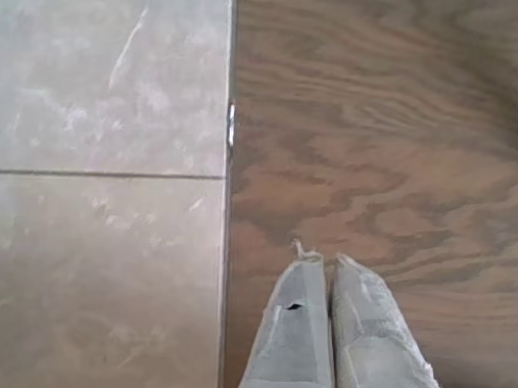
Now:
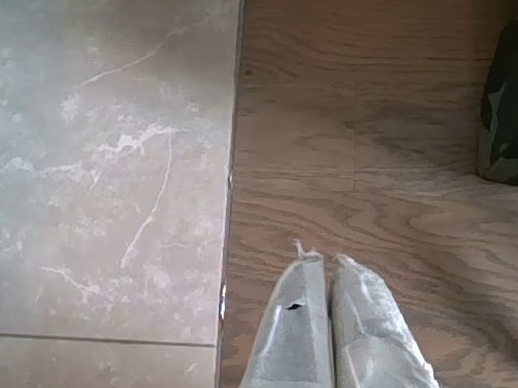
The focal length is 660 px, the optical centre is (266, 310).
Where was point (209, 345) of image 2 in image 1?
[217, 177]
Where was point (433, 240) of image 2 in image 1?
[484, 43]
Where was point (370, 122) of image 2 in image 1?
out of view
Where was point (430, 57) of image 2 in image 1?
out of view
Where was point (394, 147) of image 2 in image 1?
out of view
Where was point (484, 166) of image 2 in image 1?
out of view
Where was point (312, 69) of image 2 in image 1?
out of view
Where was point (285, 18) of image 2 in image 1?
out of view
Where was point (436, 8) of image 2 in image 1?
out of view
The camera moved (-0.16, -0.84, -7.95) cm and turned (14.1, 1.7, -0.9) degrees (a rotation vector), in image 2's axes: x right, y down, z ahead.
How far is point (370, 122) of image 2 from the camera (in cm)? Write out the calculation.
In image 1: out of view, so can't triangulate
Estimated depth ≈ 70.8 cm
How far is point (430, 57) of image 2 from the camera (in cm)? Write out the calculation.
In image 1: out of view, so can't triangulate
Estimated depth ≈ 72.5 cm
